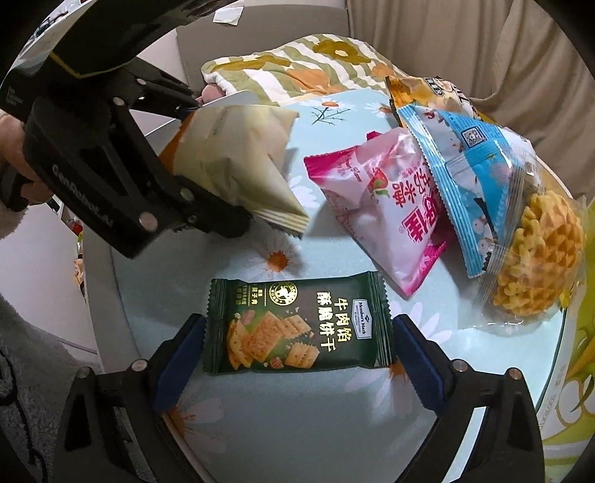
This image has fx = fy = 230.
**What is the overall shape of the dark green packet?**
Rectangular

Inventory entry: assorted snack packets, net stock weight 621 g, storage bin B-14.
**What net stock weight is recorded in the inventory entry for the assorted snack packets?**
621 g

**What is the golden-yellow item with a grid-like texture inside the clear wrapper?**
A waffle-like snack

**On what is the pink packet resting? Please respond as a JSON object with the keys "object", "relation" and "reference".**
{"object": "pink packet", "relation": "on", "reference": "light blue surface with a daisy pattern"}

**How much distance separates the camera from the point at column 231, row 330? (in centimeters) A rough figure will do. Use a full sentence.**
The picture puts the point at column 231, row 330 at a depth of 11 cm.

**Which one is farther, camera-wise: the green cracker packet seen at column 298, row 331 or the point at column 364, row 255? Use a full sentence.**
Out of the green cracker packet seen at column 298, row 331 and the point at column 364, row 255, the one further from the camera is the point at column 364, row 255.

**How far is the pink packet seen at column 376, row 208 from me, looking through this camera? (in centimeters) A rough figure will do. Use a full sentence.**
In this image, the depth of the pink packet seen at column 376, row 208 is roughly 11 cm.

